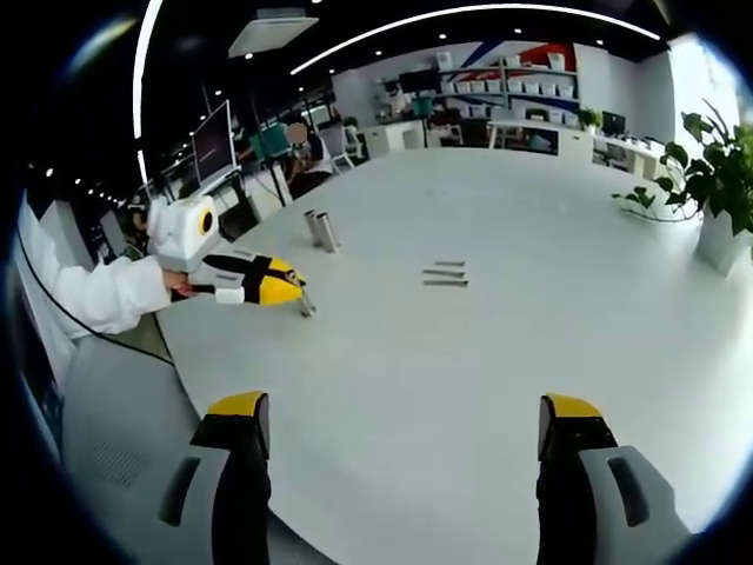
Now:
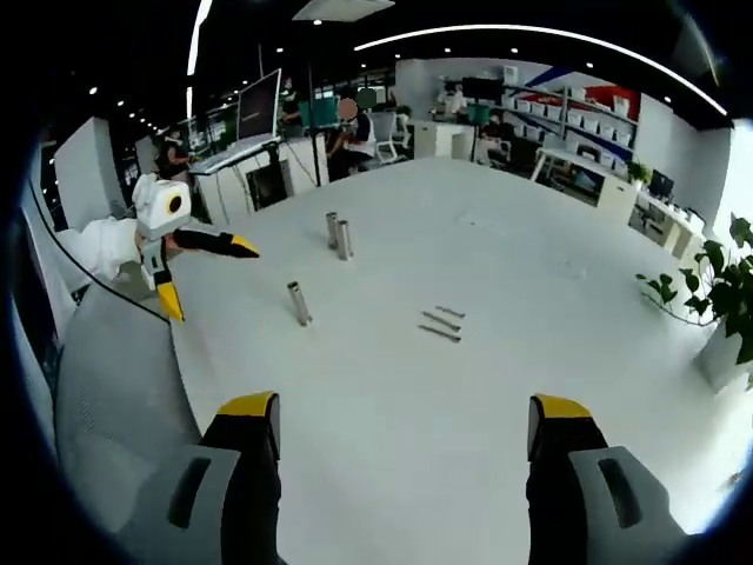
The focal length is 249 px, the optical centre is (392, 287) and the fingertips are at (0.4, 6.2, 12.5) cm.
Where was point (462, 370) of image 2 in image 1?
[474, 314]
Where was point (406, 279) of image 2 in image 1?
[397, 249]
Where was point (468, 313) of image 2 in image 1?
[467, 260]
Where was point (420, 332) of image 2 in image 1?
[426, 287]
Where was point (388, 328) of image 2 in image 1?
[394, 293]
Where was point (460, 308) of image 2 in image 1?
[457, 258]
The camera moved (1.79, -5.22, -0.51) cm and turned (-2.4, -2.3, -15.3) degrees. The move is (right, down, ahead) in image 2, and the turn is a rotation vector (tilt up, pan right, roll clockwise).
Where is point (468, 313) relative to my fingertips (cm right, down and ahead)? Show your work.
In image 1: (467, 260)
Lens distortion: small
Corrected for the turn = (467, 260) rotated by (2.4, 2.3, 15.3) degrees = (484, 272)
Shift in y = 272 − 313 = -41 px
Pixels from centre = 272 − 287 = -15 px
Depth = (focal length × move down − pixels from centre × move ahead) ÷ shift = (249 × (-5.22) − (-15) × (-0.51)) ÷ (-41) = (-1299.78 − 7.65) ÷ (-41) = -1307.43 ÷ (-41) = 31.9 cm
Right of the camera ≈ 10.2 cm
Down from the camera ≈ 3.5 cm
Offset = (right, down, depth) − fingertips = (10.2, 3.5, 31.9) − (0.4, 6.2, 12.5) = (9.8, -2.7, 19.4) cm
Between the fingers? no
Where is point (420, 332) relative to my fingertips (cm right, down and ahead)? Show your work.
In image 1: (426, 287)
Lens distortion: small
Corrected for the turn = (426, 287) rotated by (2.4, 2.3, 15.3) degrees = (436, 287)
Shift in y = 287 − 332 = -45 px
Pixels from centre = 287 − 287 = 0 px
Depth = (focal length × move down − pixels from centre × move ahead) ÷ shift = (249 × (-5.22) − 0 × (-0.51)) ÷ (-45) = (-1299.78 − 0) ÷ (-45) = -1299.78 ÷ (-45) = 28.9 cm
Right of the camera = (x − centre x) × depth ÷ focal length = (420 − 392) × 28.9 ÷ 249 = 3.2 cm
Down from the camera = (y − centre y) × depth ÷ focal length = (332 − 287) × 28.9 ÷ 249 = 5.2 cm
Offset = (right, down, depth) − fingertips = (3.2, 5.2, 28.9) − (0.4, 6.2, 12.5) = (2.8, -1.0, 16.4) cm
Between the fingers? no
